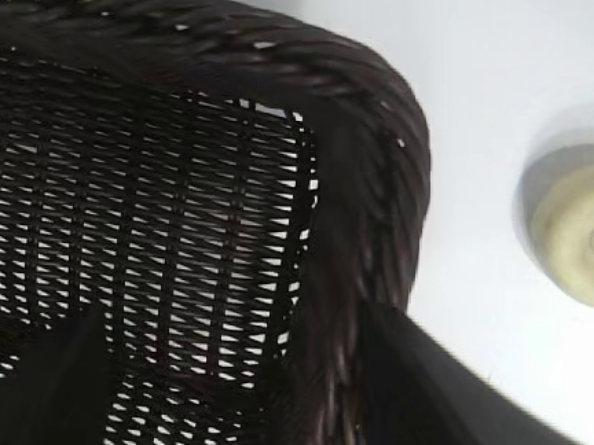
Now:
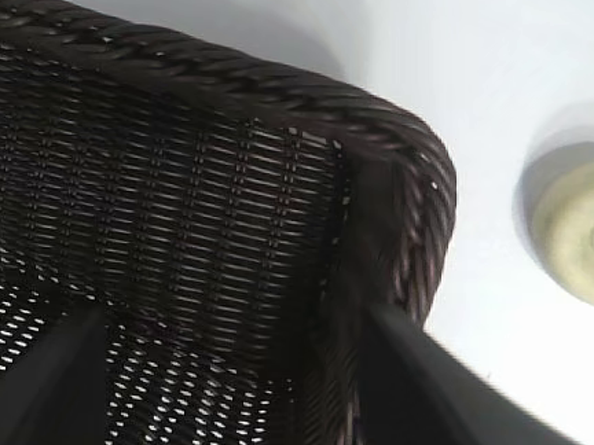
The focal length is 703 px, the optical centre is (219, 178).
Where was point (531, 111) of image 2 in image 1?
[531, 115]
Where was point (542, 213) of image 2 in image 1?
[541, 216]
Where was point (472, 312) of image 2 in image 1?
[472, 313]
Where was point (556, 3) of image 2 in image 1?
[555, 8]
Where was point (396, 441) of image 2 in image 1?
on the gripper
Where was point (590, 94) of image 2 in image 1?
[589, 98]
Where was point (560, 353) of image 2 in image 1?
[559, 354]
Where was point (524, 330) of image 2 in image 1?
[524, 331]
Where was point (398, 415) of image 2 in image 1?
on the gripper
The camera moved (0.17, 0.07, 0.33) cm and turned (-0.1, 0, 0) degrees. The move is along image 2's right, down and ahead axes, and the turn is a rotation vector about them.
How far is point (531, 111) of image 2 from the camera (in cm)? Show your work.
In image 1: (531, 115)
Lens distortion: small
Without the rotation = (531, 115) rotated by (0.1, 0, 0) degrees = (531, 114)
Shift in y = 114 - 111 = 3 px, too small to triangulate
Depth by eye ≈ 30.7 cm
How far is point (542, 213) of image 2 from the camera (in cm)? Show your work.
In image 1: (541, 216)
Lens distortion: small
Without the rotation = (541, 216) rotated by (0.1, 0, 0) degrees = (541, 215)
Shift in y = 215 - 213 = 2 px, too small to triangulate
Depth by eye ≈ 29.5 cm
